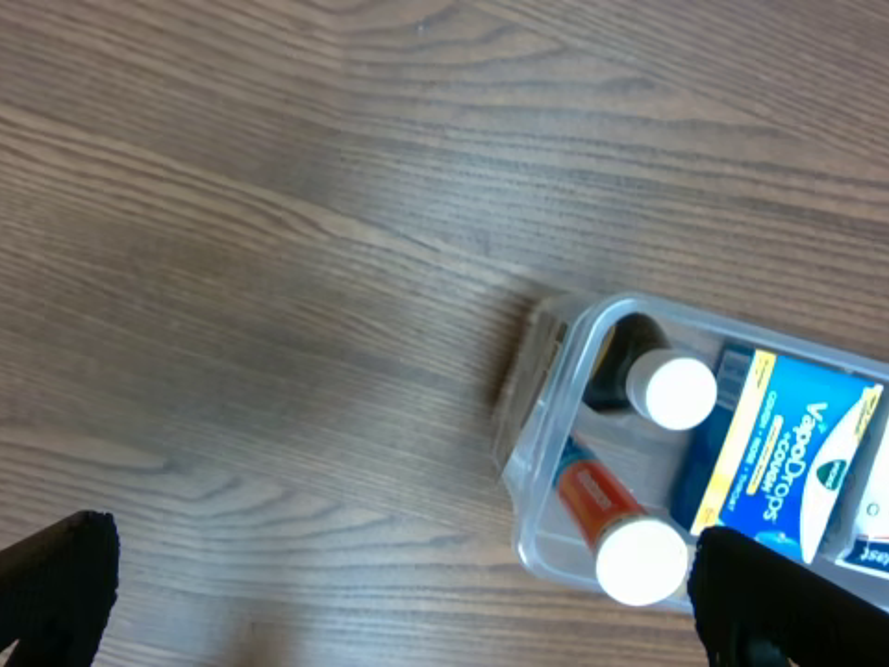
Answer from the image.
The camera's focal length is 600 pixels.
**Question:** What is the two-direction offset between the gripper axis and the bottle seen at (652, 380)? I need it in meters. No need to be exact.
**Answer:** In the tool frame, pointing the fingers straight at the bottle seen at (652, 380) calls for a shift of 0.10 m right and 0.05 m down.

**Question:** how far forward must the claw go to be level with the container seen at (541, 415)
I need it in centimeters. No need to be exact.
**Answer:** 16 cm more.

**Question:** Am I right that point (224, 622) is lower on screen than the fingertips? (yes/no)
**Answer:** Yes.

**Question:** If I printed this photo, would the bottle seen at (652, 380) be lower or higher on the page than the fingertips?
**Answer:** In the photo, the bottle seen at (652, 380) appears higher than the fingertips.

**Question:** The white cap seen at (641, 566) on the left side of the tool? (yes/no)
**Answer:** No.

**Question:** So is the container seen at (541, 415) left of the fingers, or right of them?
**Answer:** Hmm, right.

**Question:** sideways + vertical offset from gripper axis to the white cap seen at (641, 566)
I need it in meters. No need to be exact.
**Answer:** You'd move 0.09 m right and 0.10 m down.

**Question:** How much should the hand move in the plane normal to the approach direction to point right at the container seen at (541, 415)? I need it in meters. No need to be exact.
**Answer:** It's 0.06 m right and 0.08 m down in the gripper's frame.

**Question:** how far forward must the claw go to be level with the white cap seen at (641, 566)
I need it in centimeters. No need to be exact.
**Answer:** Around 9 cm forward.

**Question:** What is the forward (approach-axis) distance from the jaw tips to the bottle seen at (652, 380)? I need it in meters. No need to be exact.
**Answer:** Still 0.13 m.

